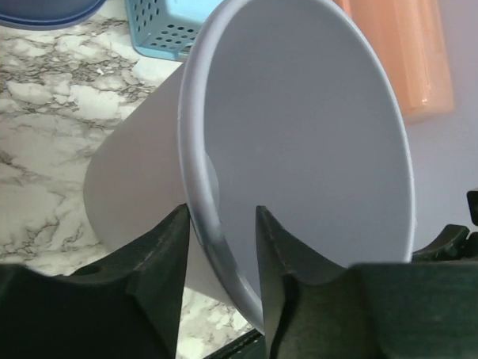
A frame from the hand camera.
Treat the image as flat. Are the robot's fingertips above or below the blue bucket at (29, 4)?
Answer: In the image, the robot's fingertips are below the blue bucket at (29, 4).
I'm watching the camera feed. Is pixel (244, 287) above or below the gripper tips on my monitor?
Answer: In the picture, pixel (244, 287) is below the gripper tips.
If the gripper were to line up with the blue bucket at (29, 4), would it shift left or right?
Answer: It's left for the blue bucket at (29, 4).
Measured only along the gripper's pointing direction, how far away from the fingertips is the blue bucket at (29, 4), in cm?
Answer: About 26.0 centimetres along the axis.
